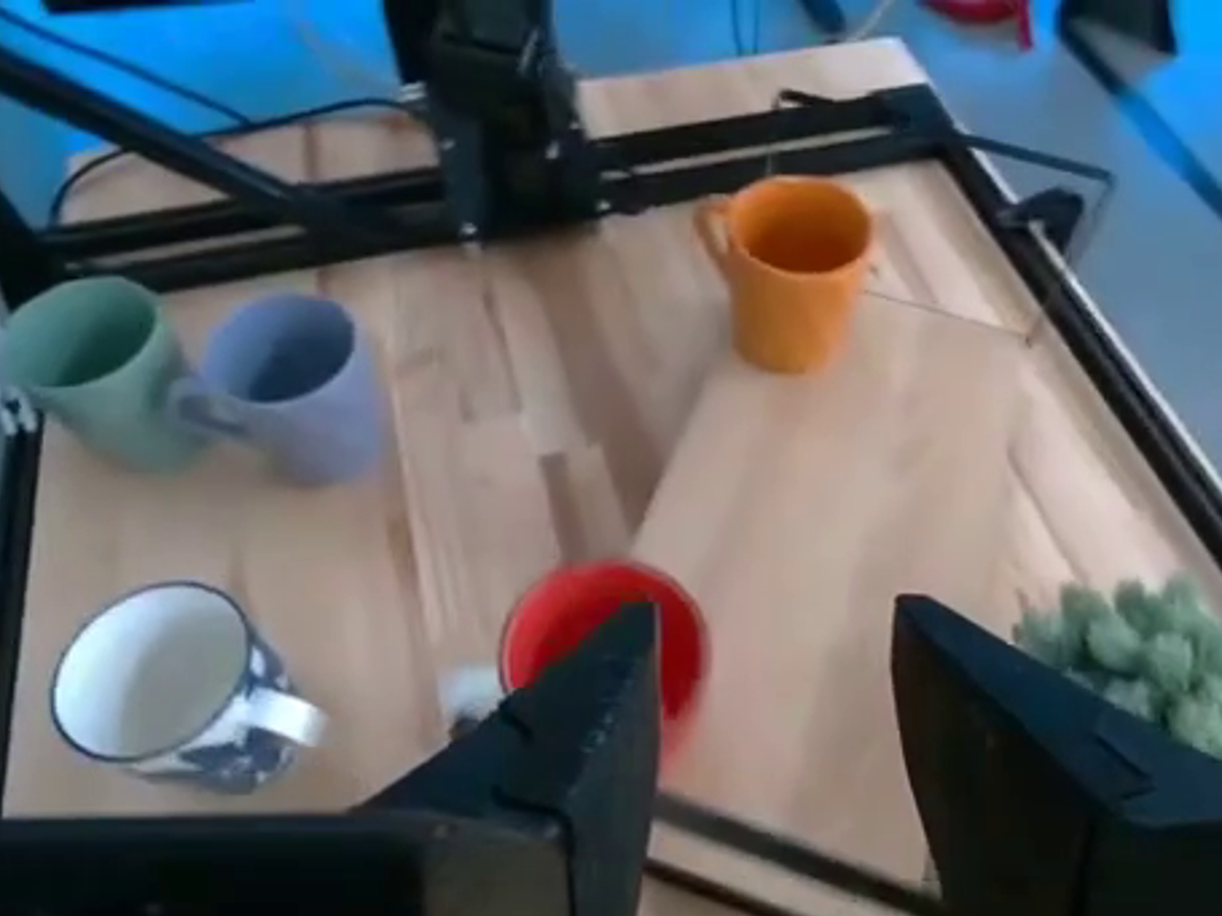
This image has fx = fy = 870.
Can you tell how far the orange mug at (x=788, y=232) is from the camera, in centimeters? The camera is 55.6 centimeters from the orange mug at (x=788, y=232).
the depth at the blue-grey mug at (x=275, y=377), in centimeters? 53.4 centimeters or so.
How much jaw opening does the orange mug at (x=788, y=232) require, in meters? That'd be about 0.088 meters.
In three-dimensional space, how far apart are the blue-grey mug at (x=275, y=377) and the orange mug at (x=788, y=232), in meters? roughly 0.332 meters
